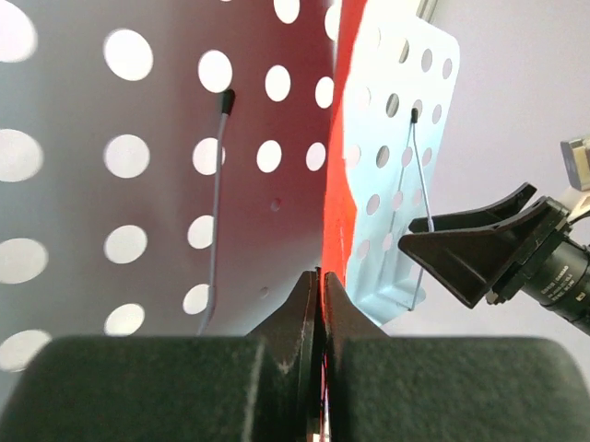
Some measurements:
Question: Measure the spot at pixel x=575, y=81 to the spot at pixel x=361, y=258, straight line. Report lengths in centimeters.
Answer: It's about 56.6 centimeters.

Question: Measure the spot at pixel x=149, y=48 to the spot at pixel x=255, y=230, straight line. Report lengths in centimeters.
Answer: It's about 11.9 centimeters.

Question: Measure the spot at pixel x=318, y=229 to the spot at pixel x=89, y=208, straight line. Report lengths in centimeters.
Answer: It's about 16.4 centimeters.

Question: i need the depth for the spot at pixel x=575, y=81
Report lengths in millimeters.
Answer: Close to 632 millimeters.

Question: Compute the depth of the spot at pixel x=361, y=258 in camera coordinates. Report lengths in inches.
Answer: Somewhere near 14.1 inches.

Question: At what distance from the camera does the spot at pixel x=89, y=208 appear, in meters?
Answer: The depth is 0.179 meters.

